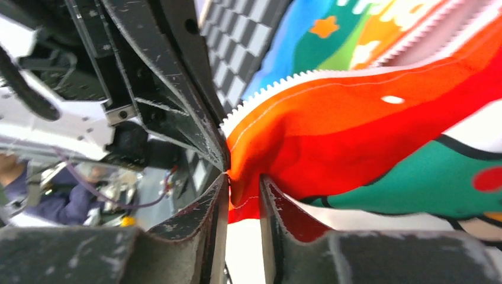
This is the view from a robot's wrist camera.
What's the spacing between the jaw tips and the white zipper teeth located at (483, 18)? The white zipper teeth located at (483, 18) is located 14.2 cm from the end effector's fingertips.
